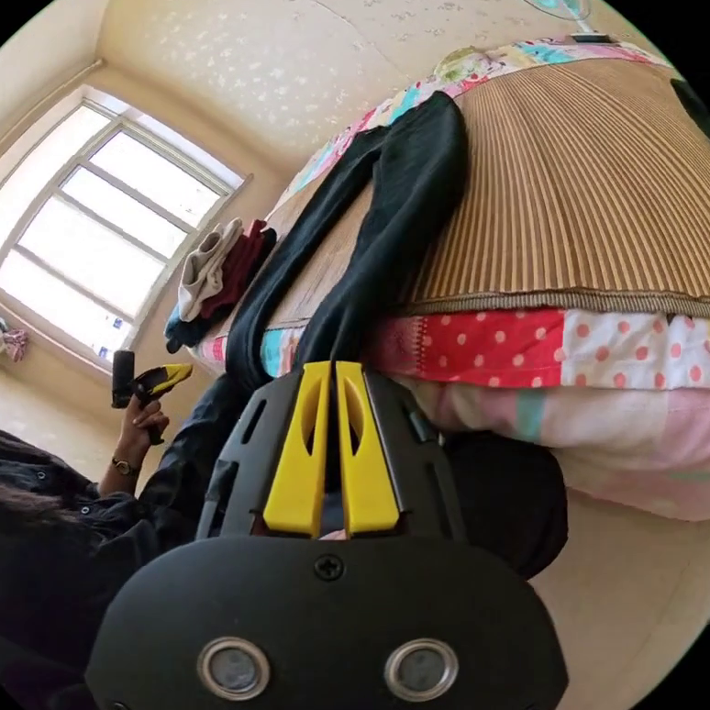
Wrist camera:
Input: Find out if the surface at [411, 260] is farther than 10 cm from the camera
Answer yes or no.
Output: Yes
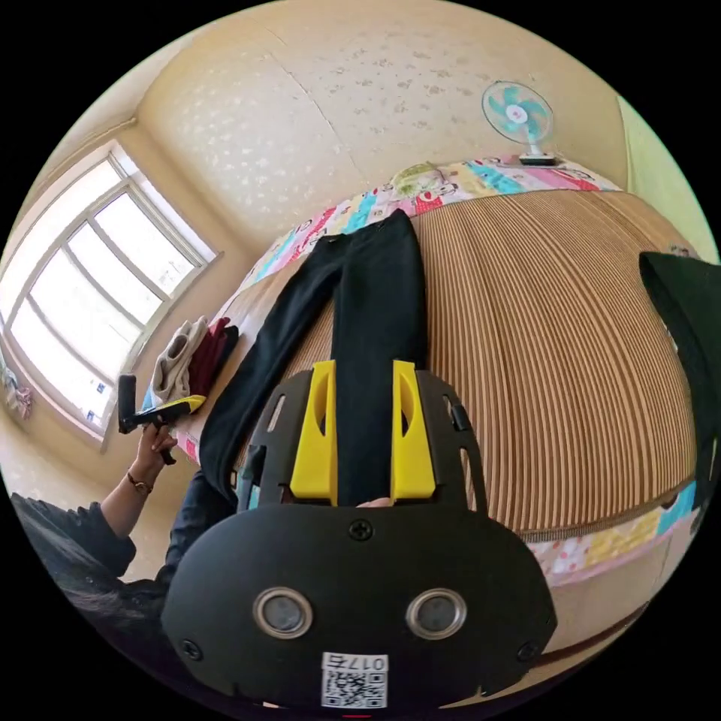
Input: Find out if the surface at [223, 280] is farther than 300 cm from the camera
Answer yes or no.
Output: No
